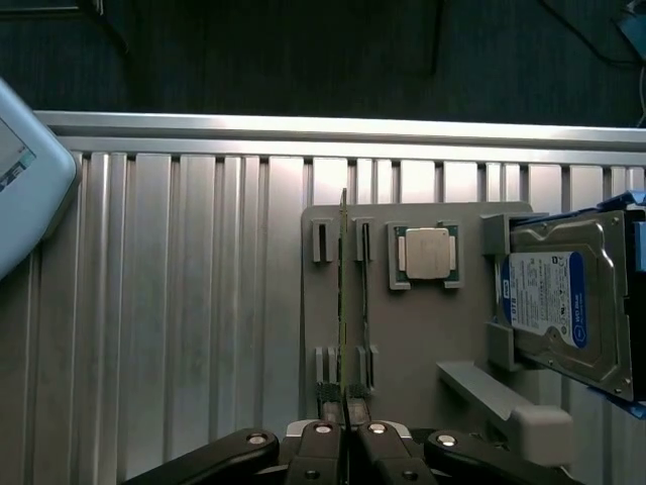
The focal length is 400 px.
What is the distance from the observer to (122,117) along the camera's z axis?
1.161 feet

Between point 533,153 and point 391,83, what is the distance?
3.198ft

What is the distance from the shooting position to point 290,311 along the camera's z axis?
0.353 meters

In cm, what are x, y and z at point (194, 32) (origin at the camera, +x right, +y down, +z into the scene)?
(-40.0, -67.0, 123.2)

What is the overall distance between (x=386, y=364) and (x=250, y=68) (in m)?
1.135

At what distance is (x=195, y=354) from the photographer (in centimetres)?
35.1

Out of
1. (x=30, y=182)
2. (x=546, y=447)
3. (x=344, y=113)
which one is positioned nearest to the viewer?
(x=546, y=447)

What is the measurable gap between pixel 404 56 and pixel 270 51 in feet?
1.390

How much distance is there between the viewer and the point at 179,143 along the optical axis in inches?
14.05

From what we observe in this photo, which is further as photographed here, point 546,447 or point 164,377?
point 164,377

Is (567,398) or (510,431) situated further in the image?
(567,398)

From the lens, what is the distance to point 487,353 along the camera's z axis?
1.146 feet

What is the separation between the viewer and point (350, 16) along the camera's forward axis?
1.254m

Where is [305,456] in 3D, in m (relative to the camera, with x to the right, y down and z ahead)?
(-0.004, 0.049, 0.093)

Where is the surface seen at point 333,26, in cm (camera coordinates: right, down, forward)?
(3.6, -69.7, 124.9)

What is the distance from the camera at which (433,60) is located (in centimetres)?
124.1

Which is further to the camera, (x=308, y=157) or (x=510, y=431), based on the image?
(x=308, y=157)

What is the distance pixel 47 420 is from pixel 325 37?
1.238 m

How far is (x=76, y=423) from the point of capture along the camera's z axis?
345 mm

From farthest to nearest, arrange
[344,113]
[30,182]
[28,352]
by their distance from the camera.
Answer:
[344,113], [28,352], [30,182]

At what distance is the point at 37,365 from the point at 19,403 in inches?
1.37

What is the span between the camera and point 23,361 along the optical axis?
0.344 metres

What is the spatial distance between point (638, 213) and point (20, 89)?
1.546 m
